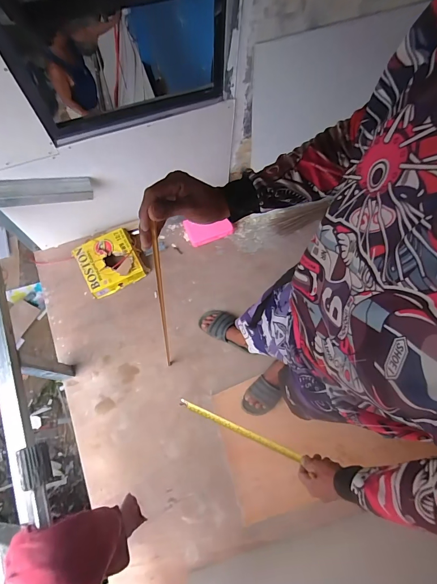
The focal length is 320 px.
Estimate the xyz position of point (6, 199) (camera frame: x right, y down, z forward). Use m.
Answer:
(-0.722, -0.313, 1.099)

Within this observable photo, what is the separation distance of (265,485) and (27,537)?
0.938 m

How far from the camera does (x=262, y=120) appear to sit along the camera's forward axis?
57.15 inches

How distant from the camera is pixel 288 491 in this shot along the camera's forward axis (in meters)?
1.232

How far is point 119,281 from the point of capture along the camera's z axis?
4.756 ft

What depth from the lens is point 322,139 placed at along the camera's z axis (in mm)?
468

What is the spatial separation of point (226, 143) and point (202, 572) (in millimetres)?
1701

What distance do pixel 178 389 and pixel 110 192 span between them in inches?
34.54

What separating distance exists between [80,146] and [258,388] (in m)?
1.127

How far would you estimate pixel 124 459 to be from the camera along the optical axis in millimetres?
1285

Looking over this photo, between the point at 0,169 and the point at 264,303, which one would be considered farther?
the point at 0,169

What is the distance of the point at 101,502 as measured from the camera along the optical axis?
4.051 ft

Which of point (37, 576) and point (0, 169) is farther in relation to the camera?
point (0, 169)

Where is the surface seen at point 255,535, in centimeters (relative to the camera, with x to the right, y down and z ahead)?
(13.7, 90.1, 119.5)

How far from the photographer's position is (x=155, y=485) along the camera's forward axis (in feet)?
4.130

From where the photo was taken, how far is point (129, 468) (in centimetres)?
127.7

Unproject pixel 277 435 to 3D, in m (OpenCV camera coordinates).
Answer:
(0.236, 0.572, 1.284)

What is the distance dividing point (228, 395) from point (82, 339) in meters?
0.683

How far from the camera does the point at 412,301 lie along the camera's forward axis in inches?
10.11

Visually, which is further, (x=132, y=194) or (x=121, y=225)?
(x=121, y=225)

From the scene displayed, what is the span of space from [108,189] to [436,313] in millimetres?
1338

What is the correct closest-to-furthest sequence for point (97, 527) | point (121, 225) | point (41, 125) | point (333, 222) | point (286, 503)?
1. point (333, 222)
2. point (97, 527)
3. point (41, 125)
4. point (286, 503)
5. point (121, 225)

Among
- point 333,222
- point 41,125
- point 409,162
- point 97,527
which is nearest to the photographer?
point 409,162
